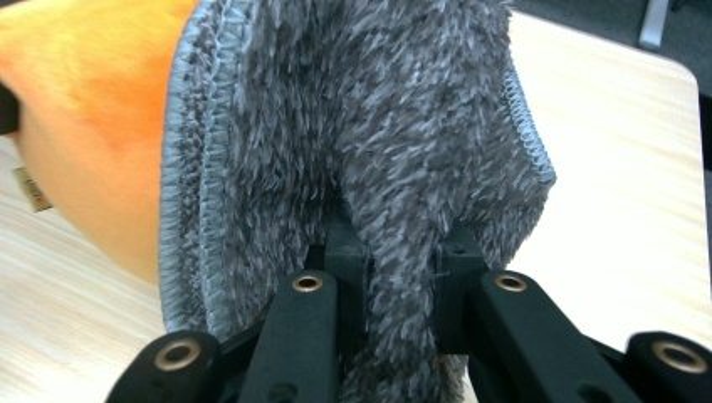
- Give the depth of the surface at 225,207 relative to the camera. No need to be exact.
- Roughly 7 centimetres.
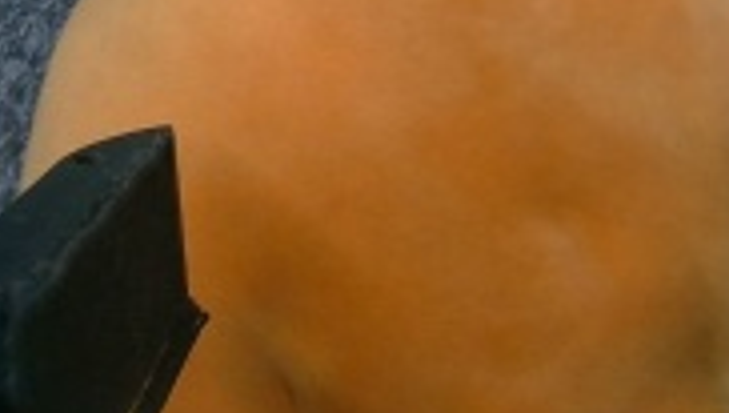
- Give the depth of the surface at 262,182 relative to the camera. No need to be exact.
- Roughly 10 centimetres.
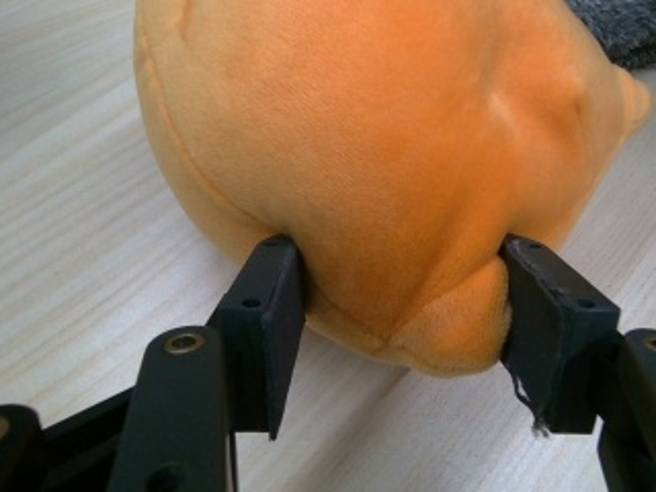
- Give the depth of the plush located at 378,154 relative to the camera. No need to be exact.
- Roughly 10 centimetres.
